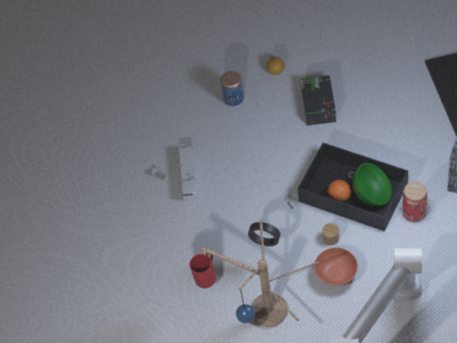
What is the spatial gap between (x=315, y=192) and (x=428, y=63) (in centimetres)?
65.4

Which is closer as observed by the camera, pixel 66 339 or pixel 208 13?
pixel 66 339

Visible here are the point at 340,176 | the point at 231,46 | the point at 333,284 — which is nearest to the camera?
the point at 333,284

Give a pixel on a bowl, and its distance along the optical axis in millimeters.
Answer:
[371,185], 4033 millimeters

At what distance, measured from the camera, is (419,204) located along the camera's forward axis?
12.699ft

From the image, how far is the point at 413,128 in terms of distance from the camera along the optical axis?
4168 mm

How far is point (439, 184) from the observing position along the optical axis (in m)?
4.029

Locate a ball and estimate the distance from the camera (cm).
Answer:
(245, 314), 361.6 cm

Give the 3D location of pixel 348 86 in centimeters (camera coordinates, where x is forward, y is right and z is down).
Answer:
(430.1, 41.4, -29.3)

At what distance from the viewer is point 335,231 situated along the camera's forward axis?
3.902m

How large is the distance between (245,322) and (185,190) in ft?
1.990

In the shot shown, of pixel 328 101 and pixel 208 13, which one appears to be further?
pixel 208 13

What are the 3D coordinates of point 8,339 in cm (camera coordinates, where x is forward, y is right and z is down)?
(384.8, -68.0, 51.9)

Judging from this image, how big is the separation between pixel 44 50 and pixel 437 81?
1.422 m

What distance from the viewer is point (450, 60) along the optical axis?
14.132 ft

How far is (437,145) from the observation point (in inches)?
162.16

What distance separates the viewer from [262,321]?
3.782 m

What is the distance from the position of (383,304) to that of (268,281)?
1.160ft

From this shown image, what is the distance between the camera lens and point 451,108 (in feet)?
13.720
